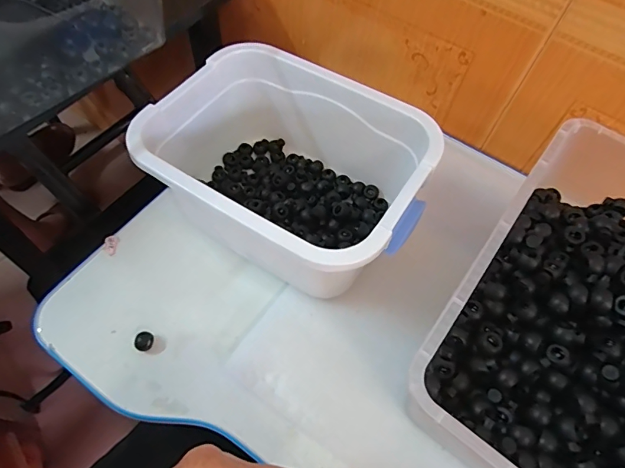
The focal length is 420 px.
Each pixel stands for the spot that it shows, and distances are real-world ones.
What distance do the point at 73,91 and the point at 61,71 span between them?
0.027 meters

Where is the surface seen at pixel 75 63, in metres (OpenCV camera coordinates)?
(-0.243, -0.175, 0.434)

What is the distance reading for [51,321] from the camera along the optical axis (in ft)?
1.352

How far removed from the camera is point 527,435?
273 mm

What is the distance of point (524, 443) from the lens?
269mm

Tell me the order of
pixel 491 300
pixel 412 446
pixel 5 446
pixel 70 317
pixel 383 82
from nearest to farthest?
pixel 491 300 < pixel 412 446 < pixel 70 317 < pixel 383 82 < pixel 5 446

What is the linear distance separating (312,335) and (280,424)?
83 millimetres

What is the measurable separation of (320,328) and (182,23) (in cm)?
39.0

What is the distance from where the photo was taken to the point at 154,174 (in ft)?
1.206

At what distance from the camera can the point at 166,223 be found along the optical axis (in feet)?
1.542

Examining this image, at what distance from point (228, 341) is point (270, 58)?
290 millimetres

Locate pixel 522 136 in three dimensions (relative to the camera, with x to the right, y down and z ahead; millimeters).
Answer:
(250, -116, 507)

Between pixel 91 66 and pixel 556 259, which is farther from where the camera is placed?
pixel 91 66

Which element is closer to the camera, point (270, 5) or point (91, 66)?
point (91, 66)

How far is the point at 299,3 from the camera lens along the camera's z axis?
56.5cm

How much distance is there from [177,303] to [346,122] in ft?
0.852

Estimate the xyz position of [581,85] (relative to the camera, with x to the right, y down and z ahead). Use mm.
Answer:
(269, -149, 426)

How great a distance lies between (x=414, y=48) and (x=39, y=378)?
1.120 meters

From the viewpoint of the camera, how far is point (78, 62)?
43.6cm

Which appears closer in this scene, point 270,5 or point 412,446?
point 412,446

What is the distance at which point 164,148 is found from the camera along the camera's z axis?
16.55 inches

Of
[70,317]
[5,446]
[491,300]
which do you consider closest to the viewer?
[491,300]

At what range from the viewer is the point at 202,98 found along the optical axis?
1.428 feet
